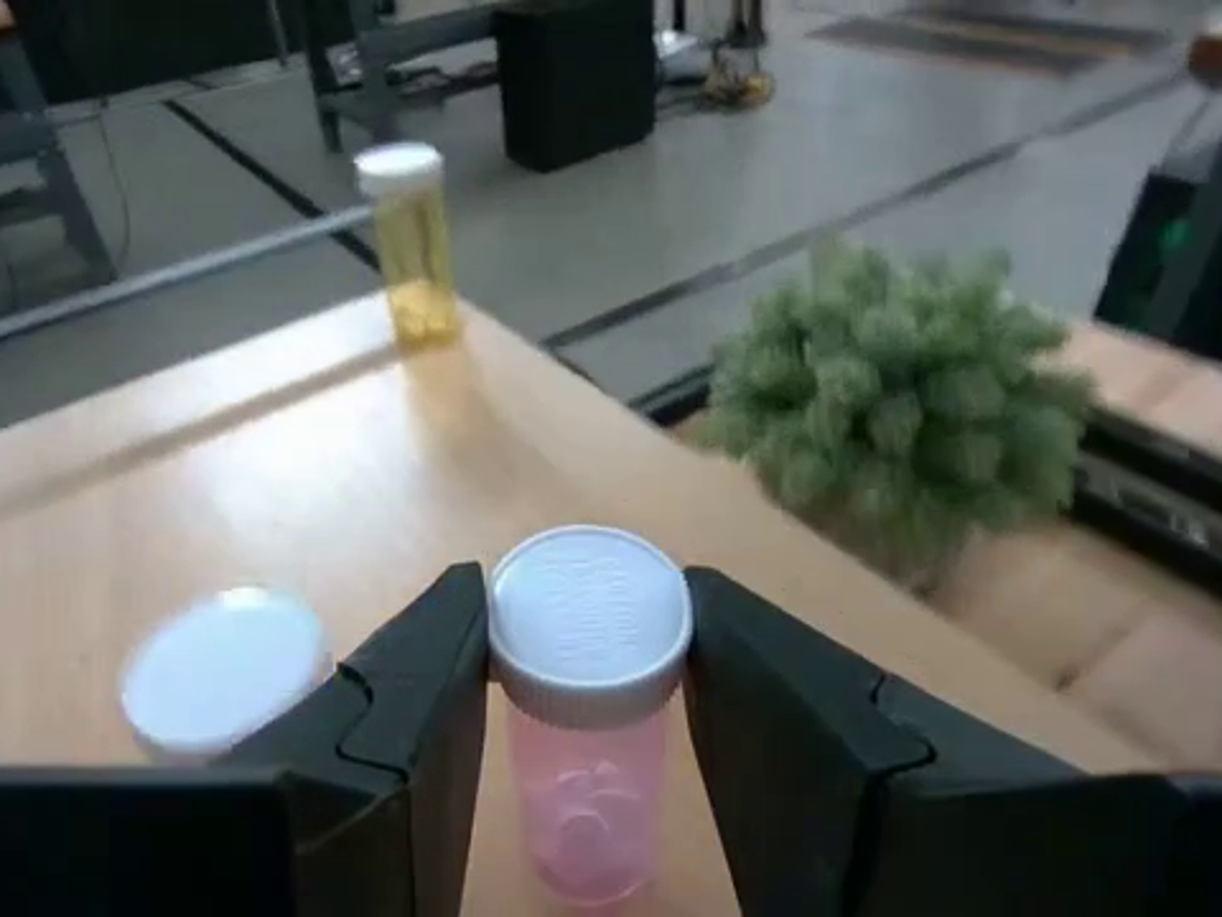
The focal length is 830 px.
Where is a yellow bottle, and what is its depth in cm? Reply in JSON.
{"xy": [408, 240], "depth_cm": 26.5}
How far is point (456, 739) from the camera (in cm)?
7.7
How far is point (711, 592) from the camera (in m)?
0.096
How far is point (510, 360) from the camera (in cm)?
27.4
